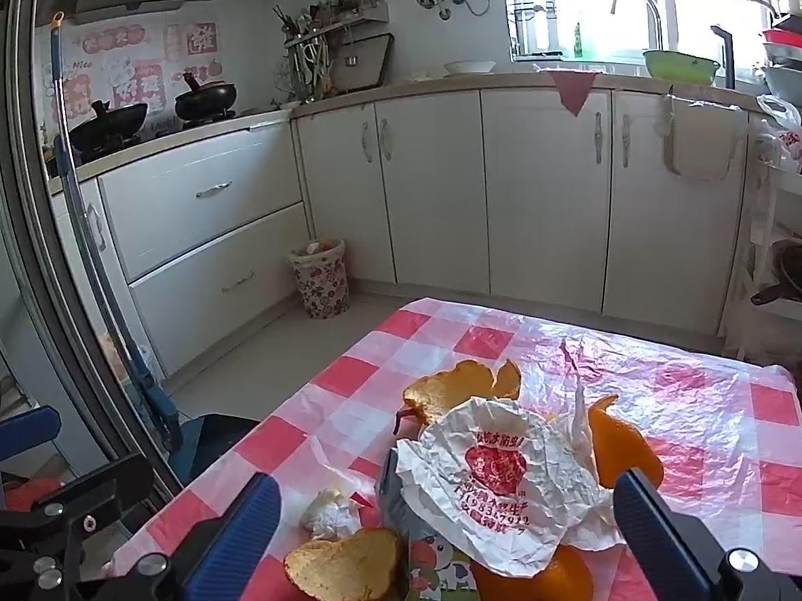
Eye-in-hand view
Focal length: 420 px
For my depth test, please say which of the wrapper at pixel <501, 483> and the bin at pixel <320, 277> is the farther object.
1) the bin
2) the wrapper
1)
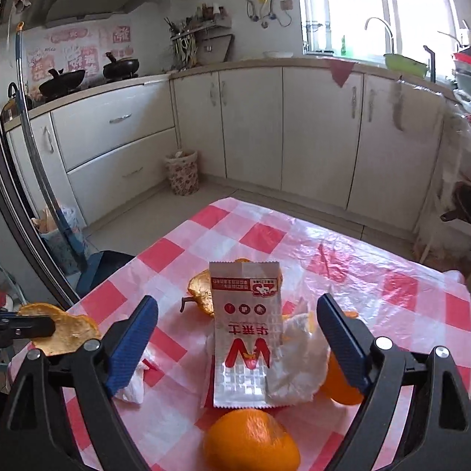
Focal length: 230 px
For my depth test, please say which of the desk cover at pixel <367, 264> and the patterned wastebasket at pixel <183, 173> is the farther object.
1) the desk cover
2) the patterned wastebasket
2)
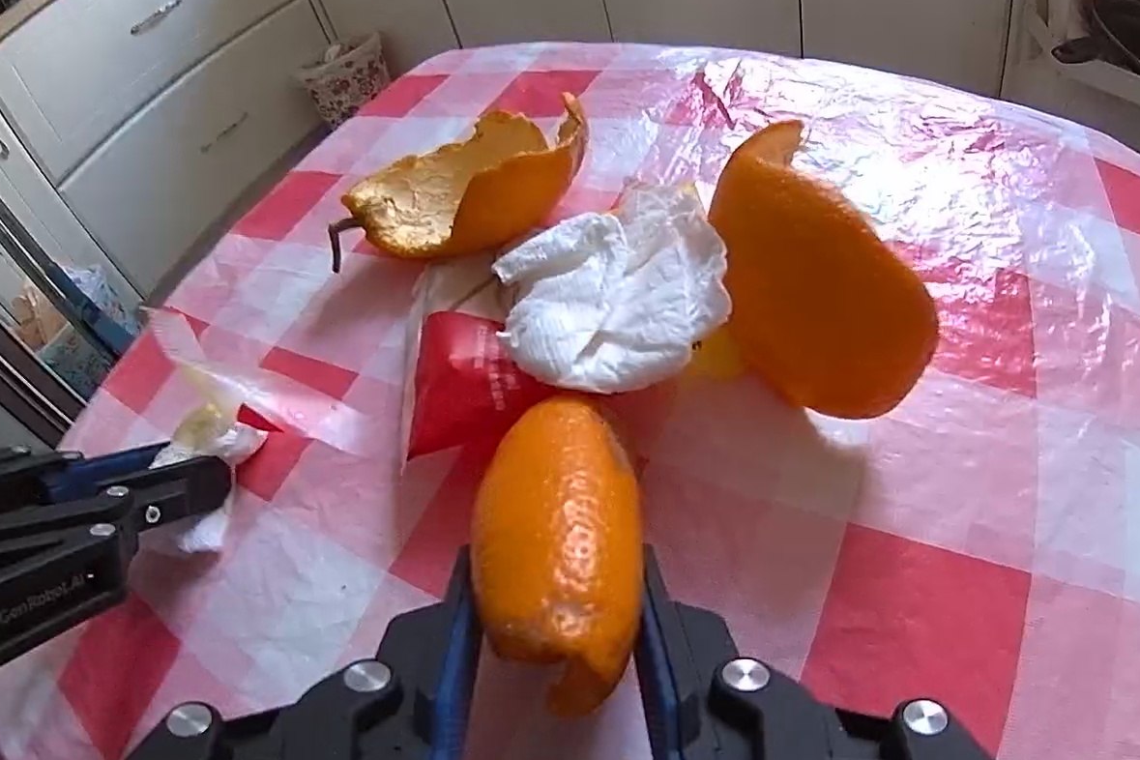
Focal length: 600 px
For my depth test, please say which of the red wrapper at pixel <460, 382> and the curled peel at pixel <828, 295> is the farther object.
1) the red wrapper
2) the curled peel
1)
